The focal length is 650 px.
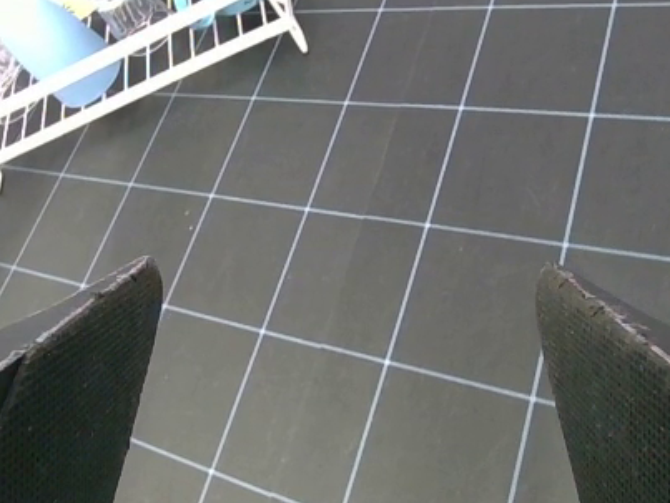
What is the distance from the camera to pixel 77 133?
0.72 m

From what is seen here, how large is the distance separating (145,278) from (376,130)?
1.433 feet

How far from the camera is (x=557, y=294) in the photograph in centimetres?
13.3

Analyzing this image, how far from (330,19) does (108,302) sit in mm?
568

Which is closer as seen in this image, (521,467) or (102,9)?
(521,467)

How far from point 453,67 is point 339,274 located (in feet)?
0.67

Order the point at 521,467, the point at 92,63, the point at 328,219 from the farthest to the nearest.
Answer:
1. the point at 92,63
2. the point at 328,219
3. the point at 521,467

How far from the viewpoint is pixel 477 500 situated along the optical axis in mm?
414

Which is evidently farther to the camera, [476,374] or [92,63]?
[92,63]

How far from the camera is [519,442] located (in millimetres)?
416

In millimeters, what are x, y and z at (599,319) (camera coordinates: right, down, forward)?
(45, 12, 111)

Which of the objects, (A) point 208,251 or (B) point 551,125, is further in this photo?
(A) point 208,251

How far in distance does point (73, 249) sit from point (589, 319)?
0.61m

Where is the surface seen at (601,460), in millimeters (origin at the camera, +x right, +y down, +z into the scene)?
(45, 35, 111)

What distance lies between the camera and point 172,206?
2.027 ft

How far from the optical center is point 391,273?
1.634 ft

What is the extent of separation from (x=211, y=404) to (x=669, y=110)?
1.339 feet

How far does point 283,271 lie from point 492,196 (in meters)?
0.18

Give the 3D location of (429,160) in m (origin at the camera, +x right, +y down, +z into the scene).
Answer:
(0.077, -0.074, 0.522)

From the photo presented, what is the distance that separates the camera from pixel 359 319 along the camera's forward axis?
494 millimetres

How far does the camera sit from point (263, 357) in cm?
51.6

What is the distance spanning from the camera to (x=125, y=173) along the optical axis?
66.3 cm

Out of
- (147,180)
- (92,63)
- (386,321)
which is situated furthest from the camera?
(147,180)
